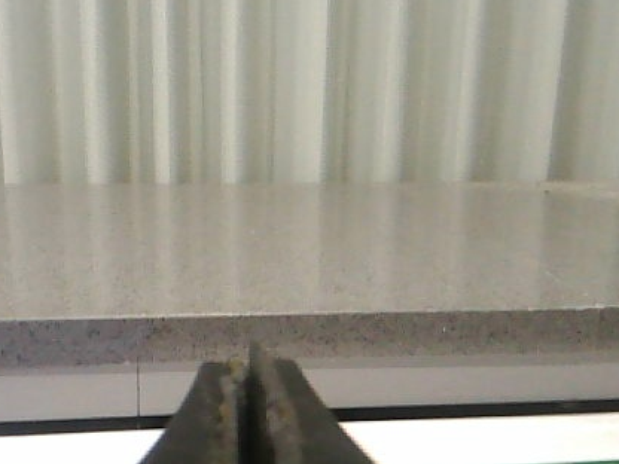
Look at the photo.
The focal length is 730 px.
Now determine: the point at [408, 106] or the point at [210, 321], which is farther from the camera?
A: the point at [210, 321] B: the point at [408, 106]
=> B: the point at [408, 106]
What distance separates the point at [311, 88] from the point at [411, 124]?
A: 11 inches B: 19 inches C: 6 inches
=> C: 6 inches
Depth reading at the point at [311, 88]?
A: 11 inches B: 21 inches C: 78 inches D: 41 inches
=> D: 41 inches
How far are the point at [210, 321] and the point at [302, 140] from each other?
A: 10 inches B: 21 inches
=> B: 21 inches
For this image, is the point at [411, 124] less than 30 inches away from the camera?
A: Yes B: No
=> B: No
How far is the point at [232, 39] from where the picture was taken?
A: 40 inches B: 20 inches
=> A: 40 inches
